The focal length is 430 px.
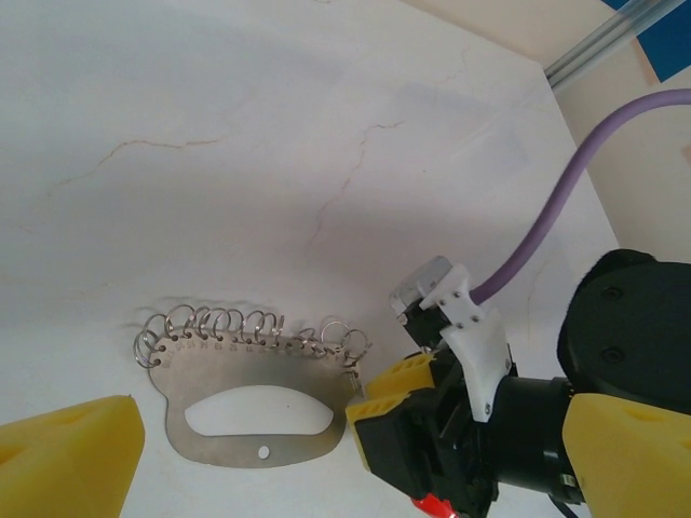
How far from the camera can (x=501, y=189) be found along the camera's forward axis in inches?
21.31

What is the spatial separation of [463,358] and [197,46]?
0.335m

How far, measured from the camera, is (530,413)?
0.205m

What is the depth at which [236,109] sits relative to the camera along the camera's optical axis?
14.18 inches

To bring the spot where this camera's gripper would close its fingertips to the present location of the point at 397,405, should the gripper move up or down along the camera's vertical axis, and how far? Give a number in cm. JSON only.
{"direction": "down", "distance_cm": 4.8}

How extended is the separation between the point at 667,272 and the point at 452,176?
1.169ft

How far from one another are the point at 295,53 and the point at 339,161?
0.126 meters

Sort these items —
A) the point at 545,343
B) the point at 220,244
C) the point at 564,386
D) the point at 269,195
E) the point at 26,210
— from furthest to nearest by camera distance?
the point at 545,343 → the point at 269,195 → the point at 220,244 → the point at 26,210 → the point at 564,386

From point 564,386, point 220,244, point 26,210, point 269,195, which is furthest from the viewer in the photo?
point 269,195

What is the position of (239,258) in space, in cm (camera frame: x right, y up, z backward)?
(-7.8, 0.0, -31.0)

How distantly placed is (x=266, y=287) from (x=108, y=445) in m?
0.231

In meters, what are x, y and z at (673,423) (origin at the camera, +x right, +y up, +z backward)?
(0.058, -0.029, -0.074)

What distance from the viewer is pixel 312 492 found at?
27.5 cm

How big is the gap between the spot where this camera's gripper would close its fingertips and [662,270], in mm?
133

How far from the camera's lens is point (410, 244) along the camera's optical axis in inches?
16.28

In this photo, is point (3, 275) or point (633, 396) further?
point (3, 275)

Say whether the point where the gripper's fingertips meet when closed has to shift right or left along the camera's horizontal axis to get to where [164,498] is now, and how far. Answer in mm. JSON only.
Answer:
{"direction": "left", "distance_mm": 102}

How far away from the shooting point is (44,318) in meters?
0.233

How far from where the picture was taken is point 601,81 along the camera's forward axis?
0.758 m

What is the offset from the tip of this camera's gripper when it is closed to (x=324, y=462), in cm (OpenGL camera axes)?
(-1.6, -10.4, -19.3)

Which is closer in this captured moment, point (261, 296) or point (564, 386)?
point (564, 386)

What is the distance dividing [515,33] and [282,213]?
23.37 inches

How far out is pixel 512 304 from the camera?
0.464 m

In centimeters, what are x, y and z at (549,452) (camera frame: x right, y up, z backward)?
(9.4, -9.0, -19.5)

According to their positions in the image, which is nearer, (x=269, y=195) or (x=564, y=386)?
(x=564, y=386)

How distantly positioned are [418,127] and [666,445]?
1.519ft

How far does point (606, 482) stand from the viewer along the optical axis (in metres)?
0.080
